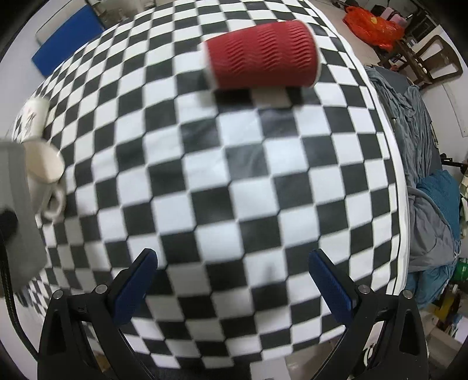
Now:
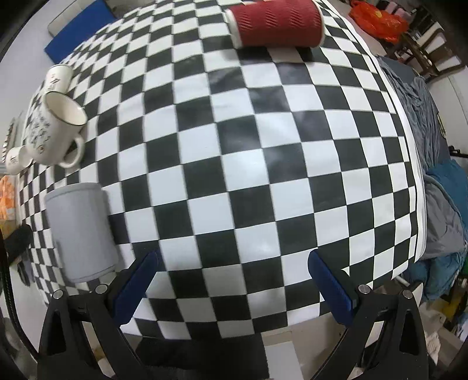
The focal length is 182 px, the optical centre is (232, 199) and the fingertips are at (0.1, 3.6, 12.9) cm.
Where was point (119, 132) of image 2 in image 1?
[95, 190]
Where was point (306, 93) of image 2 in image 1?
[291, 149]
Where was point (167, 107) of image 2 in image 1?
[139, 168]
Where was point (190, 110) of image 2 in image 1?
[163, 175]
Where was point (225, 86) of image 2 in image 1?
[199, 144]
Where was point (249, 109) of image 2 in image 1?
[225, 174]
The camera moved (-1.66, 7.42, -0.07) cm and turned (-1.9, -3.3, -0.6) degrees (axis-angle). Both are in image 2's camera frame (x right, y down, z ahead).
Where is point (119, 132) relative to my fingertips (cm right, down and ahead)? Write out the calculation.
Same point in image 1: (95, 190)
Lens distortion: too large to triangulate
Estimated depth ≈ 21.1 cm
Right of the camera ≈ -16.2 cm
Down from the camera ≈ -9.6 cm
Offset = (right, down, depth) − fingertips = (-16.2, -9.6, 21.1) − (0.1, 3.6, 12.9) = (-16.3, -13.2, 8.2) cm
Would closing now pinch that exact spot? no
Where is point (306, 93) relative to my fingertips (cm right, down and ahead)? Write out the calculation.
Same point in image 1: (291, 149)
Lens distortion: too large to triangulate
Estimated depth ≈ 19.3 cm
Right of the camera ≈ 9.7 cm
Down from the camera ≈ -13.8 cm
Offset = (right, down, depth) − fingertips = (9.7, -13.8, 19.3) − (0.1, 3.6, 12.9) = (9.6, -17.4, 6.4) cm
Would closing now pinch that exact spot? no
